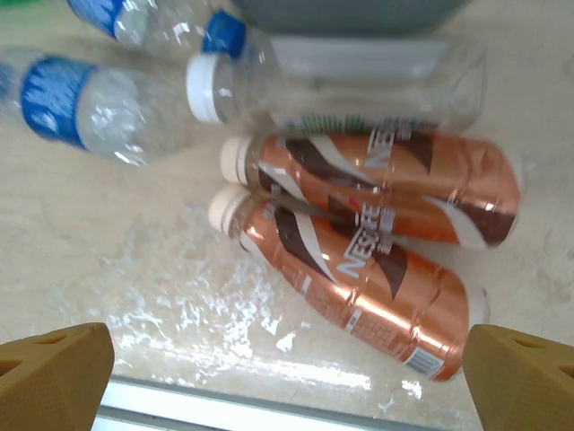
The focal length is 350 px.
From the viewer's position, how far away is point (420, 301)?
0.174m

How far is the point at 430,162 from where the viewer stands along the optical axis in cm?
17.4

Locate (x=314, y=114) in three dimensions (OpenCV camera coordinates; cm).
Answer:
(1.6, -5.5, 19.7)

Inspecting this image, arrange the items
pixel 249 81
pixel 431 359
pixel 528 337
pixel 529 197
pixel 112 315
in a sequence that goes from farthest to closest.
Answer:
pixel 112 315 > pixel 529 197 > pixel 249 81 > pixel 431 359 > pixel 528 337

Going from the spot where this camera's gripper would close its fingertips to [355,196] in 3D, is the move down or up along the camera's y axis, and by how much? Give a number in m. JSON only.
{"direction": "up", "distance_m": 0.043}

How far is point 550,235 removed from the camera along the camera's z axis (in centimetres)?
22.0

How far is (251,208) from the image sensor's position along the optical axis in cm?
21.5

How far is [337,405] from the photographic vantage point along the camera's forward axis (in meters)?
0.238

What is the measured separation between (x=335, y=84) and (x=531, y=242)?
159mm

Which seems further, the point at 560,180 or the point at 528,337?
the point at 560,180

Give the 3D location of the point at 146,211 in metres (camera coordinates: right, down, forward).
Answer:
(-0.101, -0.001, 0.258)

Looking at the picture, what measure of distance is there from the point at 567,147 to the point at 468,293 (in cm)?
12.5

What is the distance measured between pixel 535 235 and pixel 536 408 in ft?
0.624

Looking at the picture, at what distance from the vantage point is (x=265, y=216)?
210 millimetres

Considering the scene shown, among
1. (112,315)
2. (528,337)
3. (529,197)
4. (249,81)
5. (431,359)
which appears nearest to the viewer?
(528,337)

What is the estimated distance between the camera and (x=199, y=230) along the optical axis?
0.829ft

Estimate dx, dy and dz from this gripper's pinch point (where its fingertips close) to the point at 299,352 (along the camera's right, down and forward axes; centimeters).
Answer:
(0.9, 6.1, 14.8)

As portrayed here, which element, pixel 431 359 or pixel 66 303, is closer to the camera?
pixel 431 359

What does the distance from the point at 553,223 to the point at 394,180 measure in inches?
4.89

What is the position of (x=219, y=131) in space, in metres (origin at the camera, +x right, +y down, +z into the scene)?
(-0.047, -0.058, 0.251)

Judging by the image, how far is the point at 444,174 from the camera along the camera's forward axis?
17.1 centimetres

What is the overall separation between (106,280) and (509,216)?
26.3cm

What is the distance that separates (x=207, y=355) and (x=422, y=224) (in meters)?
0.173

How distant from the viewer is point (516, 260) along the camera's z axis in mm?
223

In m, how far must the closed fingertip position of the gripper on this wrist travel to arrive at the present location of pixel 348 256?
0.098

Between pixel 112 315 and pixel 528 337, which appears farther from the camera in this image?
pixel 112 315

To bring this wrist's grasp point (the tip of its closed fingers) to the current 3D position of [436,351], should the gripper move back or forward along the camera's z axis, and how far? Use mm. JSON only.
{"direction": "forward", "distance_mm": 76}
